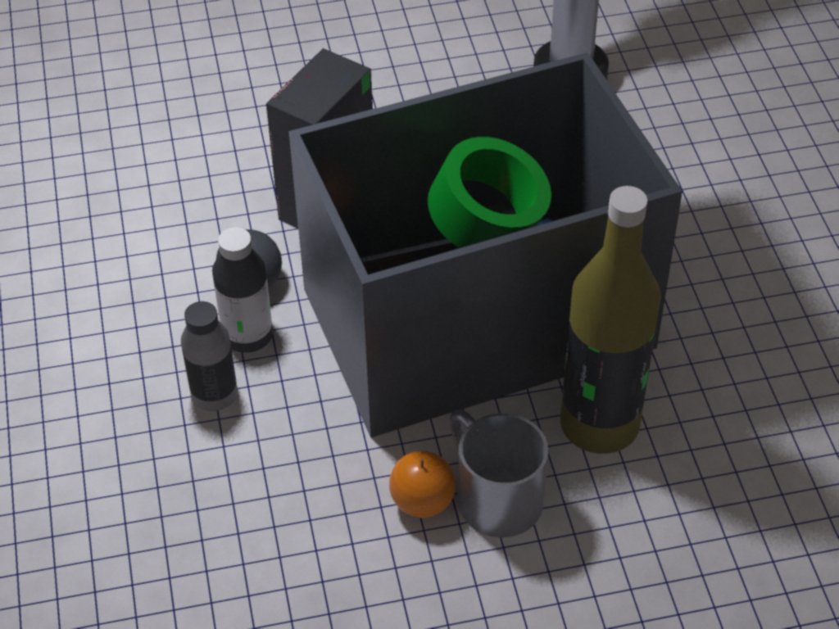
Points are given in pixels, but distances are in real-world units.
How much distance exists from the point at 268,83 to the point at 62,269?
34.6cm

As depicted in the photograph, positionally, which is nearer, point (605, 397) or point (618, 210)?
point (618, 210)

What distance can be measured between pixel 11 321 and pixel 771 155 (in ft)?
2.715

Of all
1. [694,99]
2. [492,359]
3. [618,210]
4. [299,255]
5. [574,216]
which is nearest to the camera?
[618,210]

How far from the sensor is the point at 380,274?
137.0 cm

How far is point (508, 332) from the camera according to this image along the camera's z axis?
58.65 inches

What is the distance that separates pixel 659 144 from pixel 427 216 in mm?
314

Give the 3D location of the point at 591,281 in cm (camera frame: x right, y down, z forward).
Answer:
(14.6, -2.8, 137.2)

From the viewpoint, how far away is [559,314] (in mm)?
1497

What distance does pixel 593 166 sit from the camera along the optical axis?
1.601 meters

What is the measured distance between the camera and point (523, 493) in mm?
1411

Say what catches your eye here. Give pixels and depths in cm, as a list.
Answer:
- mug (501,461): 149.8 cm

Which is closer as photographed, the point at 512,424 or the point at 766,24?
the point at 512,424

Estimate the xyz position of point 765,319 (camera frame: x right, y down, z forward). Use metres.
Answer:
(0.346, 0.004, 1.622)

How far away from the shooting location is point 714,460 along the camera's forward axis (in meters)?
1.511

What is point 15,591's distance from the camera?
4.682 feet

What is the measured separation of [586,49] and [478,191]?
0.263m

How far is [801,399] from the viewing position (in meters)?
1.557
